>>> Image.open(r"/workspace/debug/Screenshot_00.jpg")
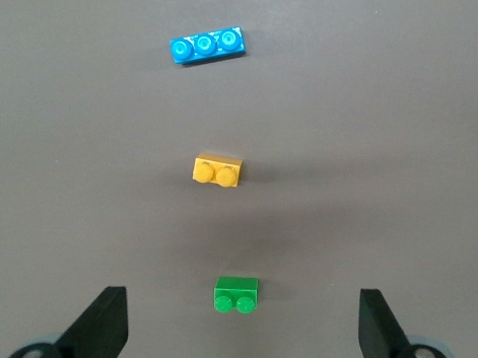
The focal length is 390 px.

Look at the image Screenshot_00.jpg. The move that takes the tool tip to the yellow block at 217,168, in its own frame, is 6.3 centimeters left, 0.0 centimeters up and 38.2 centimeters forward.
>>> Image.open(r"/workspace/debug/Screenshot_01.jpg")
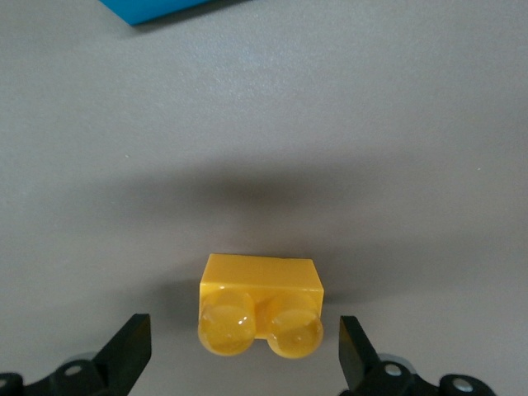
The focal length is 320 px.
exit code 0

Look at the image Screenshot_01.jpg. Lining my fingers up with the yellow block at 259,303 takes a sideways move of 0.7 centimeters right.
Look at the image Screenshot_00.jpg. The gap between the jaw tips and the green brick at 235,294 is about 44.5 centimeters.
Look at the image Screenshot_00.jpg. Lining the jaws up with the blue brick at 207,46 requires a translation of 7.1 centimeters left and 16.4 centimeters up.
